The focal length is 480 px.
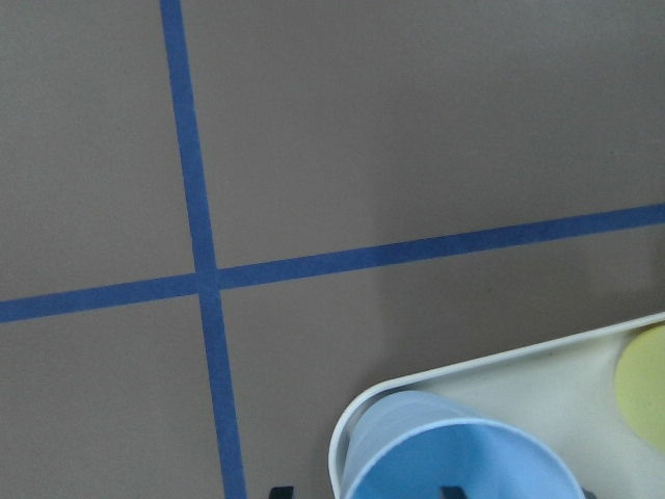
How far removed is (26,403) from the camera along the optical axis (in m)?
0.22

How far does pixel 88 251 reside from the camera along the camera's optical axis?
22.4cm

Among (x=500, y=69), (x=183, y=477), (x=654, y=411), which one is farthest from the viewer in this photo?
(x=500, y=69)

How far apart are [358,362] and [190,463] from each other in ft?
0.29

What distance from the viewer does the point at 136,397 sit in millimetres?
220

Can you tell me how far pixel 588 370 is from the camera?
0.23 m

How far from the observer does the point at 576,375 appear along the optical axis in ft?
0.75

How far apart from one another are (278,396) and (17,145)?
0.559ft

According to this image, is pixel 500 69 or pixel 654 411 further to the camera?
pixel 500 69

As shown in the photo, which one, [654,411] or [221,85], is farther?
[221,85]

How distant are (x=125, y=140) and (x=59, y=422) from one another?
133 millimetres

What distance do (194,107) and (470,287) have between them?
157 millimetres

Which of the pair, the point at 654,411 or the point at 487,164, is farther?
the point at 487,164

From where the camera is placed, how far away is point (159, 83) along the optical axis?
23.2 cm

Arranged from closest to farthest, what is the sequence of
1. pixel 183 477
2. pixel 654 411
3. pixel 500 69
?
pixel 654 411 < pixel 183 477 < pixel 500 69

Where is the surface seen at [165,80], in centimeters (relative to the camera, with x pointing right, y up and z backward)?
(-8.0, 8.2, -23.2)

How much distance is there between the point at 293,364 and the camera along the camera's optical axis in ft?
0.74

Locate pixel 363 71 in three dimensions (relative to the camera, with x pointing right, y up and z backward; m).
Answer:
(0.015, 0.089, -0.237)

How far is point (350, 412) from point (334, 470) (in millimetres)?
26

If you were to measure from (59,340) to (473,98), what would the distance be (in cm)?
22.7

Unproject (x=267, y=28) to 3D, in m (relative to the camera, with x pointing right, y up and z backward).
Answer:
(-0.032, 0.109, -0.236)

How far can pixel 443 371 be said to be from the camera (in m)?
0.21

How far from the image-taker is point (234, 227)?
22.8cm
